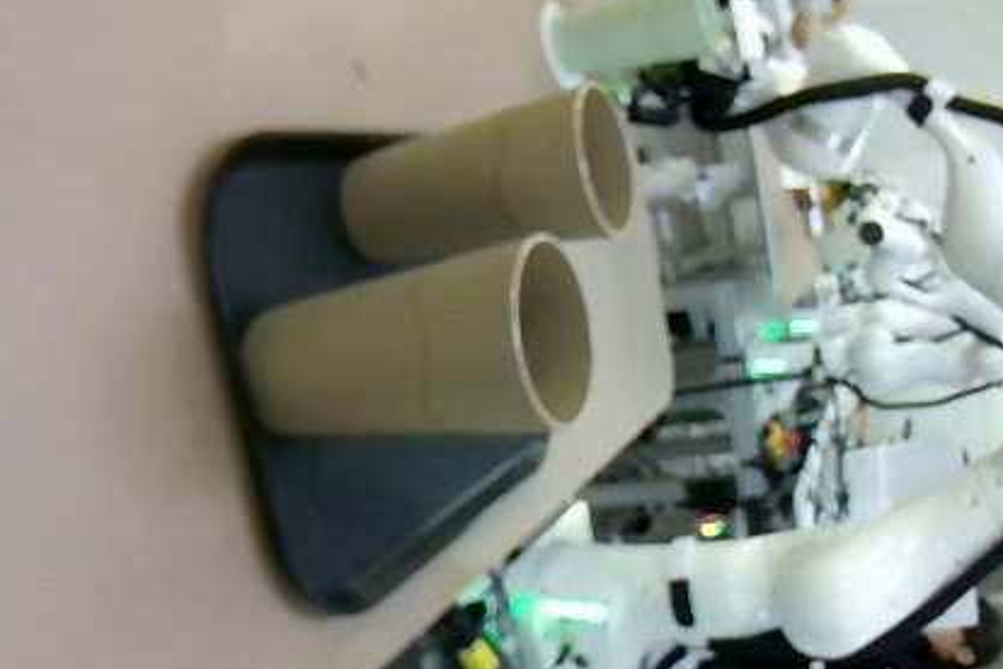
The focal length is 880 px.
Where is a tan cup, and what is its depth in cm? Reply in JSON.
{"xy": [546, 163], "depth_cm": 43.5}
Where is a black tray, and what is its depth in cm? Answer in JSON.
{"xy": [357, 507], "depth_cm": 49.5}
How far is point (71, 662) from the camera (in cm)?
30.8
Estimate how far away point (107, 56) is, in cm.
34.5
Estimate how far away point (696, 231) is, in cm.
276.2
